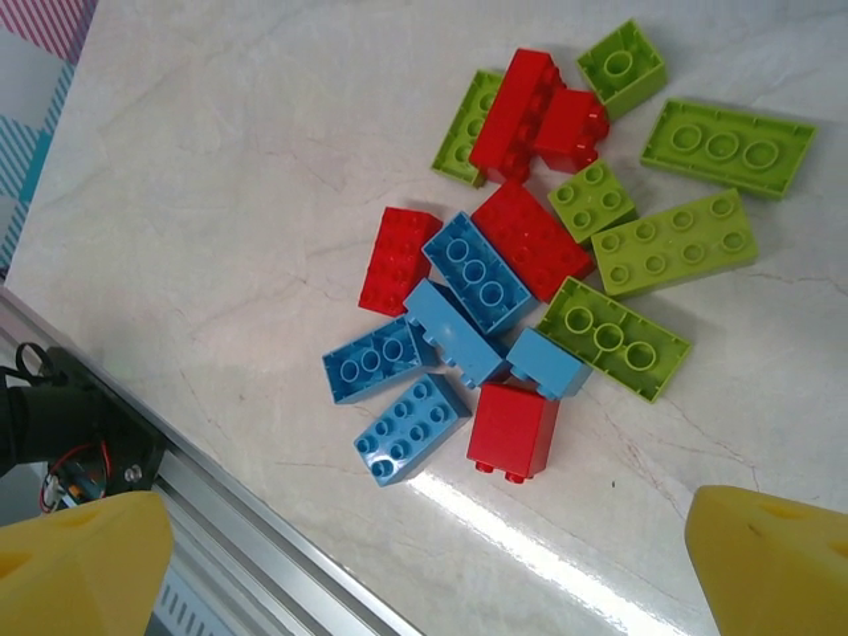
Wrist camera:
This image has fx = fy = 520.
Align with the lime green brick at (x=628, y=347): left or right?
Right
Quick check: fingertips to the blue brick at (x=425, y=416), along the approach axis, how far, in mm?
164 millimetres
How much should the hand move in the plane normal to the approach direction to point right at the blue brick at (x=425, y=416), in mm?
2 millimetres right; 100 millimetres down
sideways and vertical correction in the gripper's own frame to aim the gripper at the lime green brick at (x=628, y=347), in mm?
93 millimetres right; 43 millimetres down
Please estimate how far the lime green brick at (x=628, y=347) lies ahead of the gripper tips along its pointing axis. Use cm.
13.8 centimetres
